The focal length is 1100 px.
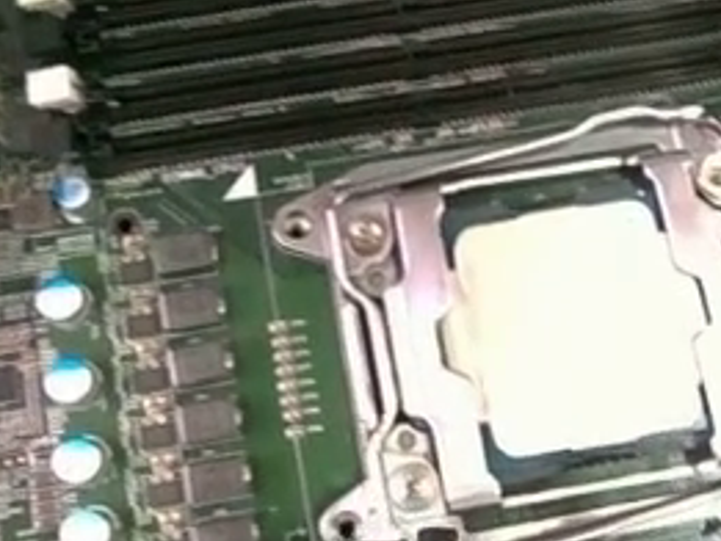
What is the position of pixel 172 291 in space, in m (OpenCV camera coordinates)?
(-0.035, 0.004, 0.205)

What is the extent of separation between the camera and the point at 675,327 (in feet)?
0.668

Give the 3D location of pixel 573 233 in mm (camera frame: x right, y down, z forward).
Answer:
(39, -7, 205)

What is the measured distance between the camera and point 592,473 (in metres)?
0.201

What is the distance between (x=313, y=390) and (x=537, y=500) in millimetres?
45

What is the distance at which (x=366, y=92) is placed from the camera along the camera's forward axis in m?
0.217

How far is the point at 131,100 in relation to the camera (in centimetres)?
21.0

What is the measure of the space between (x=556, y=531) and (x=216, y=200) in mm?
87

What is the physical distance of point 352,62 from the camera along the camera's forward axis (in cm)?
21.5

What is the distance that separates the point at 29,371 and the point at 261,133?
62 mm

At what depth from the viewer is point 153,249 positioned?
20.4 cm

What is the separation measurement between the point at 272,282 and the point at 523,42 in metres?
0.070

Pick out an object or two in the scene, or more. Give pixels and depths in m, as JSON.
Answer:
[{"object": "cover", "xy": [716, 211], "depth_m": 0.211}, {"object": "cpu", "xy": [578, 324], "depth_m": 0.202}]

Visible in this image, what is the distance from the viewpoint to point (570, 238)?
8.06 inches

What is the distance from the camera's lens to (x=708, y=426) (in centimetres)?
20.2
